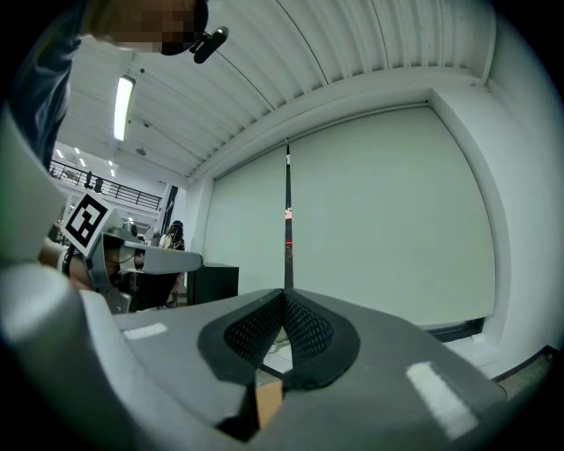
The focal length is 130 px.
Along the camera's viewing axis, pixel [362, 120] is 1.02 m out.
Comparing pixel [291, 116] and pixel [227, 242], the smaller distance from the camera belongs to pixel [291, 116].
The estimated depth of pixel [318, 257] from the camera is 1.07 m.
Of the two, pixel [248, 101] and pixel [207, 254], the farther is pixel [207, 254].
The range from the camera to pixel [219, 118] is 1.44 m.
